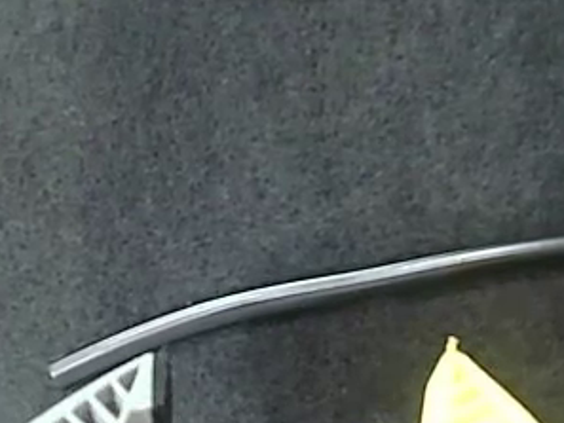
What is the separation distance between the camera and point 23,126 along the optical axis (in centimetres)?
20.1

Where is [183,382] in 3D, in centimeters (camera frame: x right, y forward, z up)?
(-2.1, 17.8, -3.6)

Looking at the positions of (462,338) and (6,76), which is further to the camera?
(6,76)

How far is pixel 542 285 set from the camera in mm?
159

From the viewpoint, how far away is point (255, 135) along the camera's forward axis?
18.2cm

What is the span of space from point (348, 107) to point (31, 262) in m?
0.081

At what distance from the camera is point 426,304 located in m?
0.165

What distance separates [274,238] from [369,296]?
2.4cm

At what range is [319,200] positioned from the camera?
0.175 meters

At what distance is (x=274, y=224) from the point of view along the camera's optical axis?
17.7cm

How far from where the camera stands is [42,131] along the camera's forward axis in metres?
0.199

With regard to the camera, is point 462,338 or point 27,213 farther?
point 27,213

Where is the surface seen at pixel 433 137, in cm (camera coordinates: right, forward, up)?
(2.9, 17.0, 1.4)

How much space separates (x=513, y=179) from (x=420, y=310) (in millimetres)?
30

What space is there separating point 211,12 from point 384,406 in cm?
9.2

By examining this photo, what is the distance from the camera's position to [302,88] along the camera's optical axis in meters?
0.180

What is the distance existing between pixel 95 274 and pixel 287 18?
2.75 inches

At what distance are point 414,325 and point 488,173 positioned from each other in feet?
0.105

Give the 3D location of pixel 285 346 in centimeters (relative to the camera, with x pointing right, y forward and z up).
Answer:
(0.1, 17.2, -2.7)

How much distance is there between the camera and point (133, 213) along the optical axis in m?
0.189
